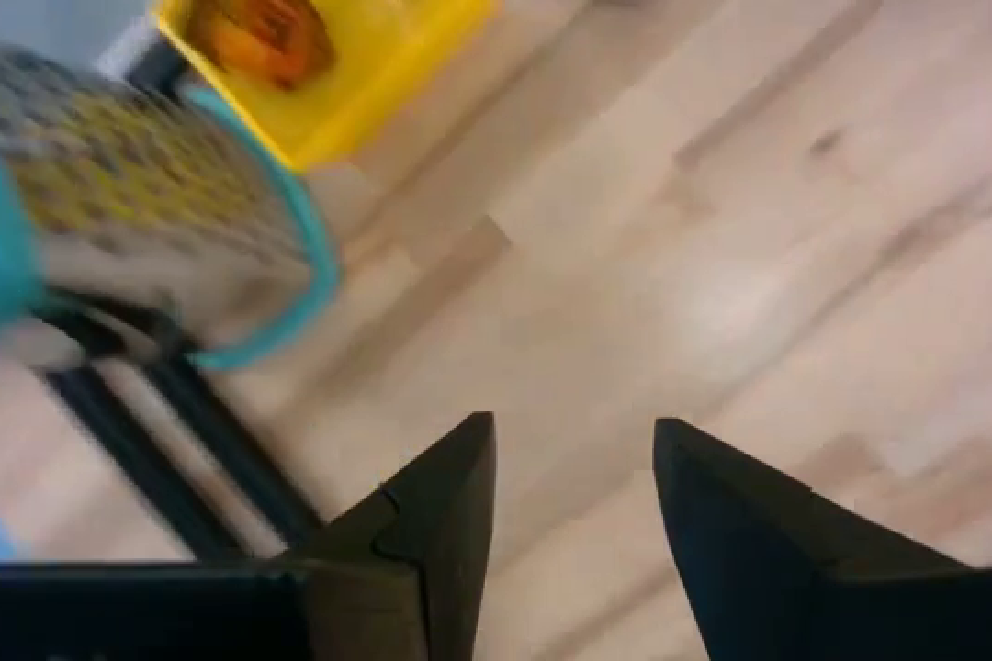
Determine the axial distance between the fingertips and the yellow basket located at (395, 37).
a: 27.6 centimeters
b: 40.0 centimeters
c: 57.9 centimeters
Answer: a
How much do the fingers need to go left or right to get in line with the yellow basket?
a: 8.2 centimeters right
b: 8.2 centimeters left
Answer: b
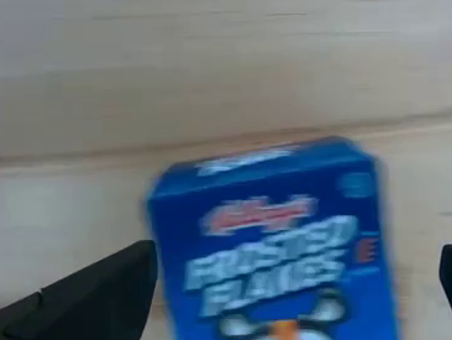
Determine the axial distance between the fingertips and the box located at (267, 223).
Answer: 1.5 centimeters
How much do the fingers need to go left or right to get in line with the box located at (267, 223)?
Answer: 0.9 centimeters left
